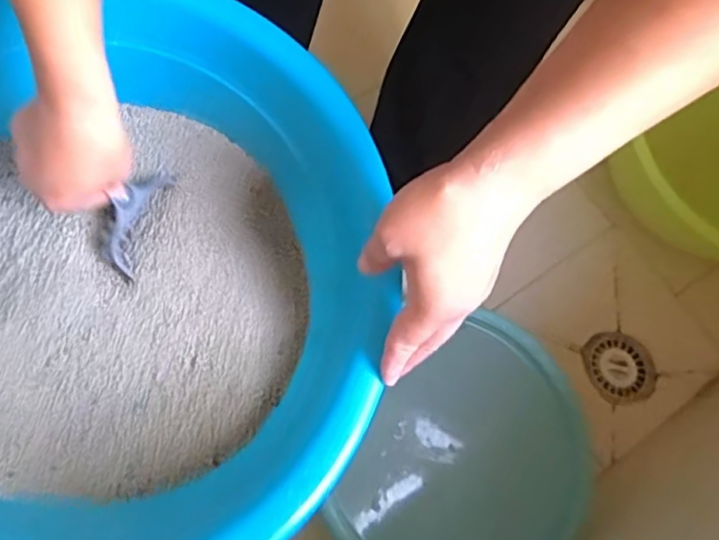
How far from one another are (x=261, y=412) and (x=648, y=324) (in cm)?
89.7

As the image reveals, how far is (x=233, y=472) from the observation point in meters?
0.447

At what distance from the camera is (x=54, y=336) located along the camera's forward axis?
474 mm

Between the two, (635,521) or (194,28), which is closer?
(194,28)

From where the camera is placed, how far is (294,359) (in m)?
0.489

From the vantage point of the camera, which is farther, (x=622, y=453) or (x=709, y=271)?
(x=709, y=271)

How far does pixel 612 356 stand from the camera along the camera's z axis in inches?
45.35

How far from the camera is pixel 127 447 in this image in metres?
0.477

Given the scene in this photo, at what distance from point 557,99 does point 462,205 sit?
0.222 feet

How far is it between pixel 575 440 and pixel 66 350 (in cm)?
72.5

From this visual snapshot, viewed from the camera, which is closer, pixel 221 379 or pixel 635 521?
pixel 221 379

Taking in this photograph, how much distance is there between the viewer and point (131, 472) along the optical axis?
0.471 m

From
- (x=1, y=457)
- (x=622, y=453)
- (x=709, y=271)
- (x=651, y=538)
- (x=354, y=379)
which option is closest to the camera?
(x=354, y=379)

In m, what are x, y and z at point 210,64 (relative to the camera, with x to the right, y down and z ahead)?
(-0.126, -0.172, 0.478)

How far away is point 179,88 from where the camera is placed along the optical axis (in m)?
0.514

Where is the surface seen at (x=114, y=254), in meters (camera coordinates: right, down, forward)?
(-0.201, -0.012, 0.472)

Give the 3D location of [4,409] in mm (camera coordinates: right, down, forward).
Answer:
(-295, 116, 481)

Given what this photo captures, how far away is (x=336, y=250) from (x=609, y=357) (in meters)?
0.796

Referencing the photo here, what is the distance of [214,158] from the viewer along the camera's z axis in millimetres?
535

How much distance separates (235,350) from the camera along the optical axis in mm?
471

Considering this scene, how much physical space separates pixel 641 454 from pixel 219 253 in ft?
2.833

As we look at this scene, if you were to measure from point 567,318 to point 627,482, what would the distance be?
10.07 inches

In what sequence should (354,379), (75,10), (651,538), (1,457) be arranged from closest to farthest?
(75,10) < (354,379) < (1,457) < (651,538)
